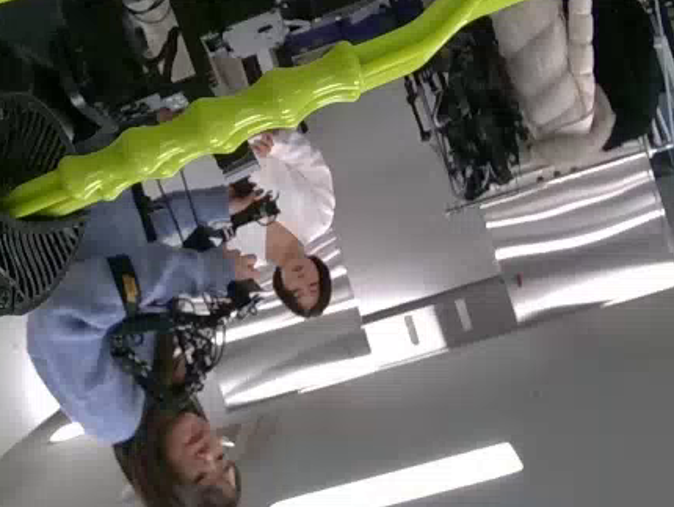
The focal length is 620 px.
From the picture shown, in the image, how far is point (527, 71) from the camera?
3.24m

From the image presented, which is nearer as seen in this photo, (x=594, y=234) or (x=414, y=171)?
(x=594, y=234)

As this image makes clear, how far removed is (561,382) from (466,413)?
1.900 ft

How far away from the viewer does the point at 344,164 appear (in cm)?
496.1

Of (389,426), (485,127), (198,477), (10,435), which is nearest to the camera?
(198,477)

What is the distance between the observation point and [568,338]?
433.7cm

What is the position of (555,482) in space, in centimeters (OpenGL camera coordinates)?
(92.7, -97.4, -282.2)

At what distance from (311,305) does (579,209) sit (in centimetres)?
218.4

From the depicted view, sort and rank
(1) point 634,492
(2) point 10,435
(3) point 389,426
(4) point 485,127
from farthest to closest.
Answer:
(2) point 10,435, (3) point 389,426, (4) point 485,127, (1) point 634,492

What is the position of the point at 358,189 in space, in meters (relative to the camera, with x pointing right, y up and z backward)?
(0.164, 0.525, -4.999)

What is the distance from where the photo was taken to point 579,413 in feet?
10.92

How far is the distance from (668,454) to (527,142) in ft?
5.46

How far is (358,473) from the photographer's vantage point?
3355 mm

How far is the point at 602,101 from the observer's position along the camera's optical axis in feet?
10.62

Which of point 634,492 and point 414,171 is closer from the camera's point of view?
point 634,492

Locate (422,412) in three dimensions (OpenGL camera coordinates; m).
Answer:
(0.505, -0.948, -3.876)

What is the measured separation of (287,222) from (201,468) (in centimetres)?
116.3

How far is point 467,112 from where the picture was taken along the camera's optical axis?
10.473ft

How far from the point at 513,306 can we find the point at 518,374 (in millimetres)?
418

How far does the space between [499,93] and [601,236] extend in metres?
1.18

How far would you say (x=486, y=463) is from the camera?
9.963 feet

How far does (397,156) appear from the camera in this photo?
4.91 m
